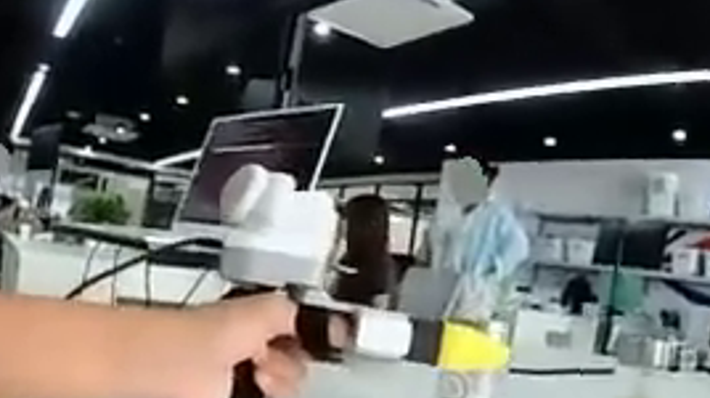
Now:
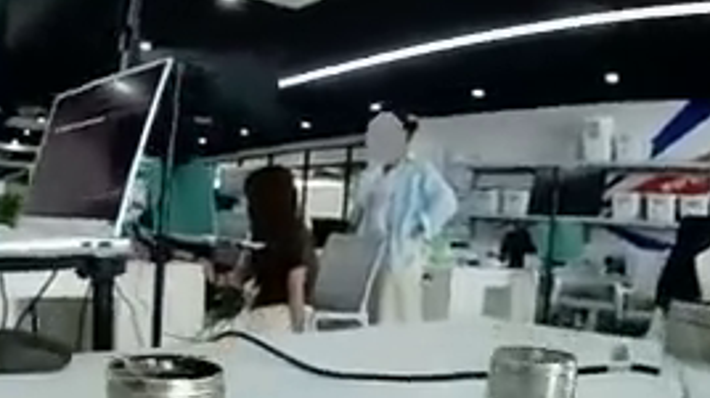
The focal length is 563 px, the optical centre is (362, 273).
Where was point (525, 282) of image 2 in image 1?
[584, 330]
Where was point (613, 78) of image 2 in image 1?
[680, 135]
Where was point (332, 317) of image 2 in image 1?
hidden
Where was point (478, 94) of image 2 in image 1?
[549, 142]
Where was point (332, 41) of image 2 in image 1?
[417, 81]
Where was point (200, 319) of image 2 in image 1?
hidden
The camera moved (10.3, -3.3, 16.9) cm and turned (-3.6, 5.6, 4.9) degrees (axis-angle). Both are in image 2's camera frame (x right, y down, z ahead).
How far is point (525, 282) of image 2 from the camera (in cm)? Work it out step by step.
Match in image 1: (584, 330)
Lens distortion: too large to triangulate
Depth ≈ 419.2 cm
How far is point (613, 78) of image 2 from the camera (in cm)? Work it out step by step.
Match in image 1: (680, 135)
Lens distortion: too large to triangulate
Depth ≈ 489.1 cm
